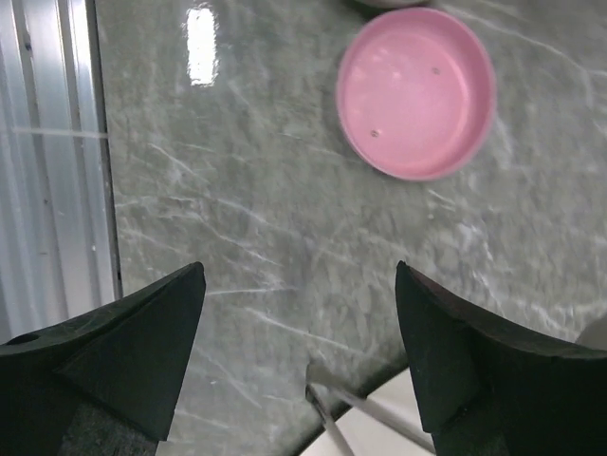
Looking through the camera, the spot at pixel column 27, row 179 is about 28.2 cm away.
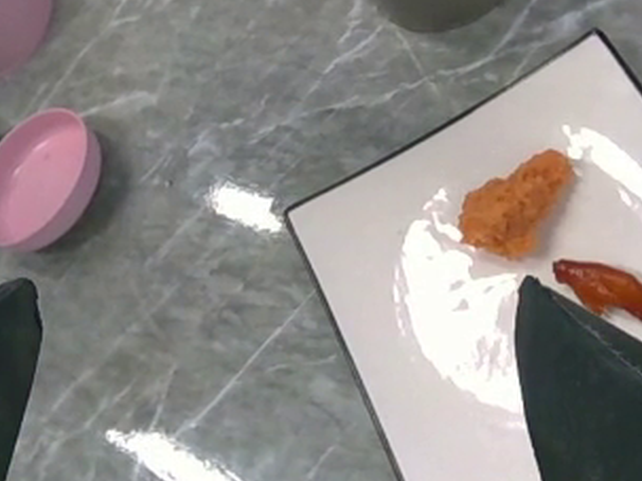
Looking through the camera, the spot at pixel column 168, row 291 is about 55.8 cm away.
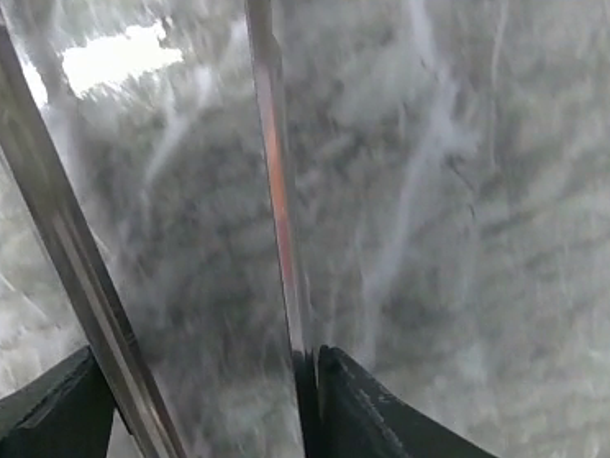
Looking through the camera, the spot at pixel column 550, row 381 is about 16.3 cm away.
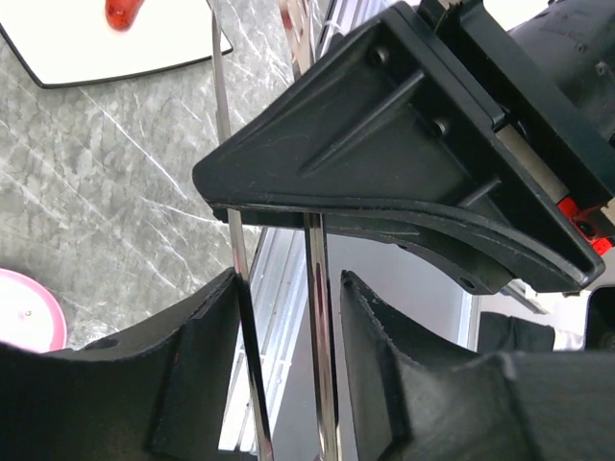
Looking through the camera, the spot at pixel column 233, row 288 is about 13.4 cm away.
